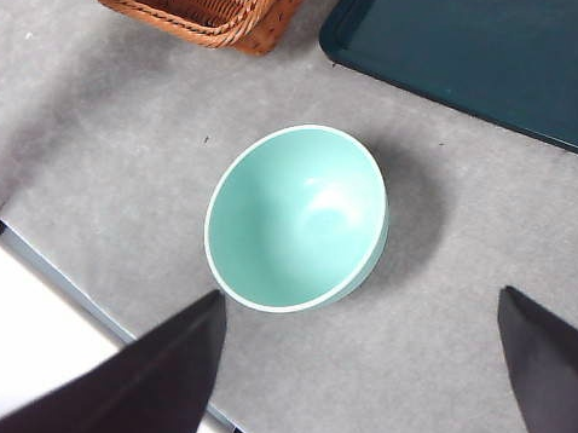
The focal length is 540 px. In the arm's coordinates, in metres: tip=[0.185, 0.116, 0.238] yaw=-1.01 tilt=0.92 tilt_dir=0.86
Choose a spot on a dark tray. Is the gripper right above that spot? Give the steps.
Dark tray: pixel (533, 21)
Where the gripper would land: (502, 405)
Gap right in the image ≈ 0.053 m
Gap up in the image ≈ 0.249 m
Image right, in the arm's axes = (cos(yaw), sin(yaw)) = (cos(-1.01), sin(-1.01)) = (0.532, -0.847)
Image up, in the arm's axes = (-sin(yaw), cos(yaw)) = (0.847, 0.532)
Move = gap right × image right + gap up × image up = 0.053 × (0.532, -0.847) + 0.249 × (0.847, 0.532) = (0.239, 0.088) m
Goal = tip + move = (0.185, 0.116) + (0.239, 0.088) = (0.424, 0.204) m
Distance to move = √(0.239² + 0.088²) = 0.255 m
Lined up (within 0.02 m)? 0.255 ≥ 0.02, so no
